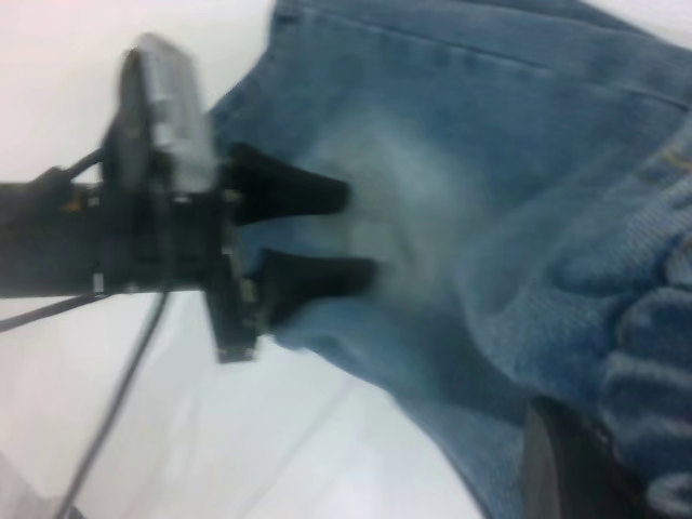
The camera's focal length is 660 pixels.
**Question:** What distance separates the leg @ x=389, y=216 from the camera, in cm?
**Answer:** 36.3 centimeters

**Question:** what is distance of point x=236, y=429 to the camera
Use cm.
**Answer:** 45.8 centimeters

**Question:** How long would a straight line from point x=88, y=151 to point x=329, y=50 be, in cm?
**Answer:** 32.8 centimeters

